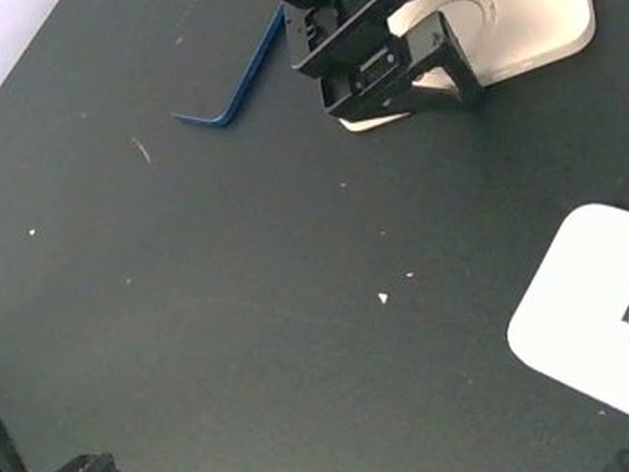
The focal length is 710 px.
In the real scene, the thin blue strip @ column 251, row 75 and the spot at pixel column 622, row 411 are separated by 0.337 m, point to point.
In the real scene, the spot at pixel column 49, row 313 and the spot at pixel column 29, row 314 are separated by 0.027 m, point to point.
In the real scene, the spot at pixel column 60, row 291 and the spot at pixel column 269, row 318 are separated by 0.218 m, point to point.
In the real scene, the spot at pixel column 455, row 471 and the spot at pixel column 125, row 383 are separated by 0.236 m, point to point.
In this image, the depth of the spot at pixel column 49, row 313 is roughly 0.539 m.
